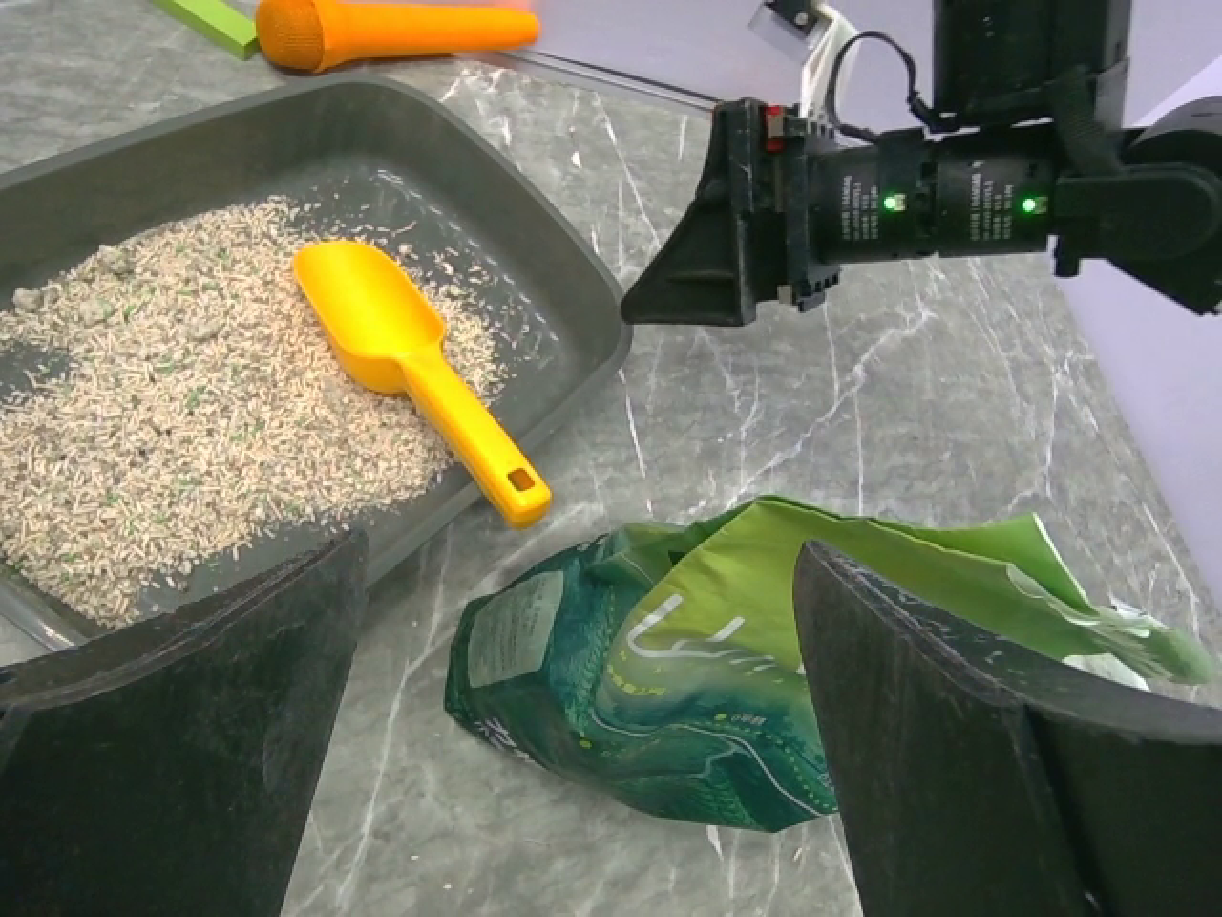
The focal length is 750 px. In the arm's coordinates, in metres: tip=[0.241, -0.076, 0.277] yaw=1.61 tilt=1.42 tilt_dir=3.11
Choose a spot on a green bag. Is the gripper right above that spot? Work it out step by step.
Green bag: pixel (634, 667)
Where the gripper would land: (371, 748)
Gap right in the picture ≈ 0.061 m
Gap up in the picture ≈ 0.008 m
Picture right, in the arm's axes = (cos(yaw), sin(yaw)) = (cos(1.61), sin(1.61)) = (-0.039, 0.999)
Picture up, in the arm's axes = (-sin(yaw), cos(yaw)) = (-0.999, -0.039)
Move = gap right × picture right + gap up × picture up = 0.061 × (-0.039, 0.999) + 0.008 × (-0.999, -0.039) = (-0.010, 0.061) m
Goal = tip + move = (0.241, -0.076) + (-0.010, 0.061) = (0.231, -0.015) m
Length of the move = √((-0.010)² + 0.061²) = 0.062 m
Lined up (within 0.02 m)? 0.062 ≥ 0.02, so no
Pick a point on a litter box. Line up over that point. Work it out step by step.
Litter box: pixel (367, 148)
Where the gripper would land: (371, 748)
Gap right in the picture ≈ -0.069 m
Gap up in the picture ≈ 0.368 m
Picture right, in the arm's axes = (cos(yaw), sin(yaw)) = (cos(1.61), sin(1.61)) = (-0.039, 0.999)
Picture up, in the arm's axes = (-sin(yaw), cos(yaw)) = (-0.999, -0.039)
Move = gap right × picture right + gap up × picture up = -0.069 × (-0.039, 0.999) + 0.368 × (-0.999, -0.039) = (-0.365, -0.083) m
Goal = tip + move = (0.241, -0.076) + (-0.365, -0.083) = (-0.124, -0.159) m
Length of the move = √((-0.365)² + (-0.083)²) = 0.374 m
Lined up already (within 0.02 m)? 0.374 ≥ 0.02, so no
